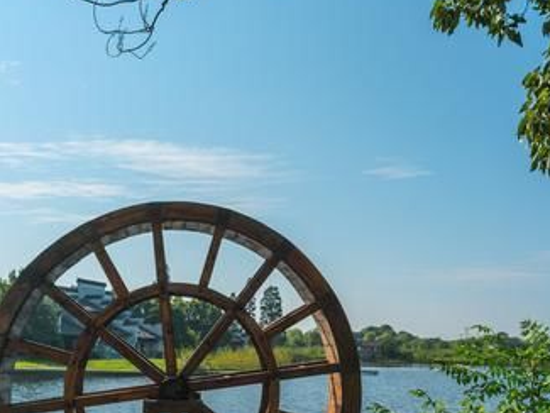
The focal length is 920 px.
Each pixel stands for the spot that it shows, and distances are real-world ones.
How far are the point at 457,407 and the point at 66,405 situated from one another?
2.80 m

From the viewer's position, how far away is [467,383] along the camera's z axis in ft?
18.9

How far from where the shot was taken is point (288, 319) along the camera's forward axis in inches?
291

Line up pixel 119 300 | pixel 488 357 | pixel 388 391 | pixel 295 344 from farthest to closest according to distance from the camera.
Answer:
pixel 295 344 > pixel 388 391 > pixel 119 300 > pixel 488 357

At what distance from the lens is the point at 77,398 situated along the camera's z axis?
22.1ft

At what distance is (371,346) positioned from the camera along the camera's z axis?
242ft

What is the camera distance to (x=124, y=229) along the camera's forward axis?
697 centimetres

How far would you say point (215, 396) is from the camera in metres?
43.9

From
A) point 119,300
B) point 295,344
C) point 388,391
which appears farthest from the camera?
point 295,344

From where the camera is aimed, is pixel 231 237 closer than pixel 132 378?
Yes

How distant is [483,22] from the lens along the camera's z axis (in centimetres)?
795

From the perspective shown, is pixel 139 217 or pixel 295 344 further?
pixel 295 344

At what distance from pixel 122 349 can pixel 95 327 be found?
1.65 feet

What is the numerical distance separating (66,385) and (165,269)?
1.11 meters

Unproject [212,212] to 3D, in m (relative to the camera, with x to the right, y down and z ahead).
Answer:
(-0.48, 0.05, 7.04)

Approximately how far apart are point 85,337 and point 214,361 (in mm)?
44871

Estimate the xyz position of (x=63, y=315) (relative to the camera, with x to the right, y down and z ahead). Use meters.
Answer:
(-15.80, 8.15, 68.50)

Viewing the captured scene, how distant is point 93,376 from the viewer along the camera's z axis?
5311 cm

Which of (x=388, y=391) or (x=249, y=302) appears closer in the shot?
(x=249, y=302)

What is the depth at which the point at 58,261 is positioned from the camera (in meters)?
6.89

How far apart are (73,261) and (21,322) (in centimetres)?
60

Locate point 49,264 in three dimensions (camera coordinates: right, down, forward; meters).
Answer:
(-1.68, 0.44, 6.85)

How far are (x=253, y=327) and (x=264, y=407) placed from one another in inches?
24.0
